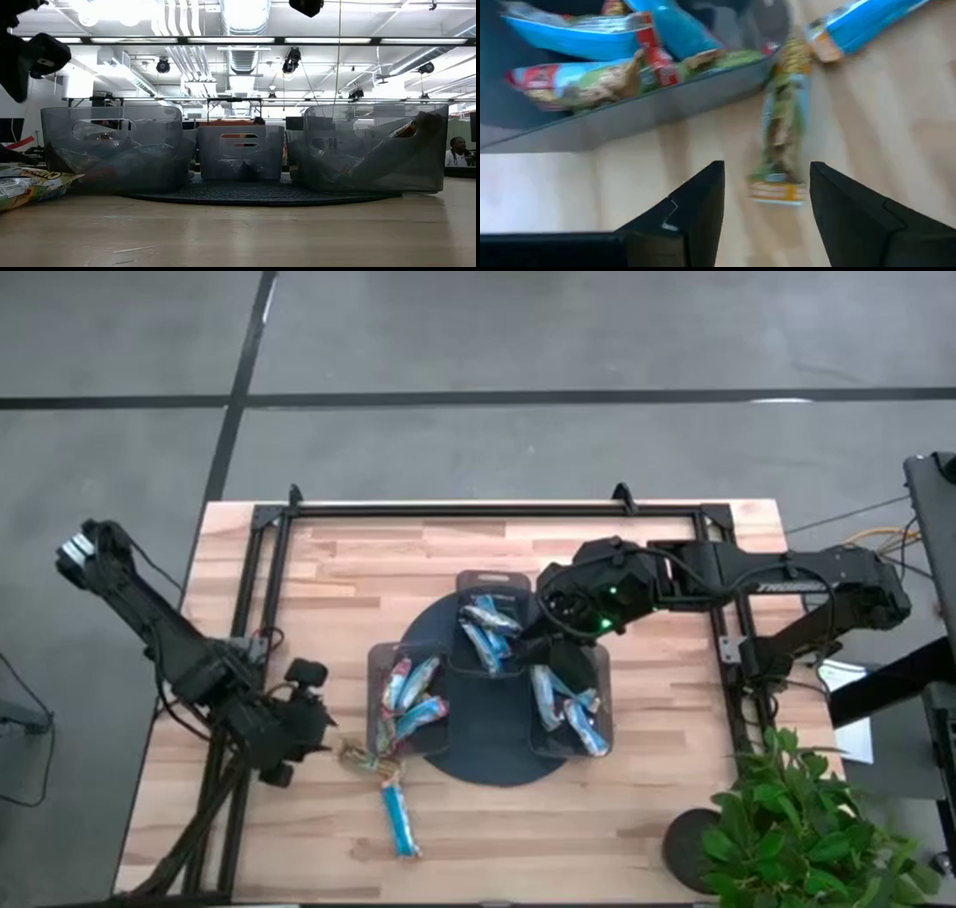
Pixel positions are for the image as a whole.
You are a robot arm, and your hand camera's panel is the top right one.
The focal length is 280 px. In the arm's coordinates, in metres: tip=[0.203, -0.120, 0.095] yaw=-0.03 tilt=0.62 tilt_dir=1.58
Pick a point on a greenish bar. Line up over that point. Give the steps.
Greenish bar: pixel (785, 130)
Going straight down, the gripper lands at: (760, 186)
Error right in the image: about 0.016 m
Error up in the image: about 0.034 m
Image right, in the arm's axes = (cos(yaw), sin(yaw)) = (cos(-0.03), sin(-0.03)) = (1.000, -0.030)
Image up, in the arm's axes = (-sin(yaw), cos(yaw)) = (0.030, 1.000)
Move = error right * image right + error up * image up = 0.016 * (1.000, -0.030) + 0.034 * (0.030, 1.000) = (0.017, 0.034) m
Goal = tip + move = (0.203, -0.120) + (0.017, 0.034) = (0.220, -0.086) m
Distance to move = sqrt(0.017^2 + 0.034^2) = 0.038 m
Lined up already (within 0.02 m)? 0.038 >= 0.02, so no
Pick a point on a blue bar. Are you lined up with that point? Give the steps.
Blue bar: pixel (889, 8)
Going straight down, the gripper lands at: (760, 186)
Error right in the image: about 0.091 m
Error up in the image: about 0.120 m
Image right, in the arm's axes = (cos(yaw), sin(yaw)) = (cos(-0.03), sin(-0.03)) = (1.000, -0.030)
Image up, in the arm's axes = (-sin(yaw), cos(yaw)) = (0.030, 1.000)
Move = error right * image right + error up * image up = 0.091 * (1.000, -0.030) + 0.120 * (0.030, 1.000) = (0.095, 0.117) m
Goal = tip + move = (0.203, -0.120) + (0.095, 0.117) = (0.298, -0.003) m
Distance to move = sqrt(0.095^2 + 0.117^2) = 0.151 m
Lined up (within 0.02 m)? 0.151 >= 0.02, so no
